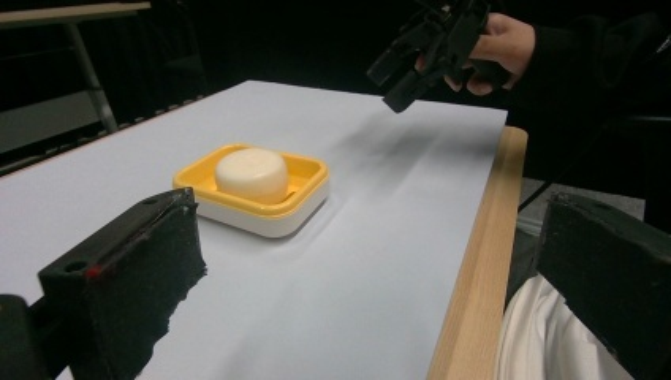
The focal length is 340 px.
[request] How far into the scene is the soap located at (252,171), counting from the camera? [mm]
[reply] Its depth is about 293 mm.
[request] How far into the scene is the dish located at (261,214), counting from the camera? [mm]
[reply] Its depth is about 269 mm.
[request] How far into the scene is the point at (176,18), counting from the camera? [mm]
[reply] Its depth is about 1775 mm.
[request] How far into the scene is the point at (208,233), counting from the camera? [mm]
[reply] Its depth is about 298 mm.
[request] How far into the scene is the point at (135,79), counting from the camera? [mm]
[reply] Its depth is about 1767 mm.
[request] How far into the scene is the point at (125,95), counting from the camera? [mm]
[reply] Its depth is about 1767 mm.
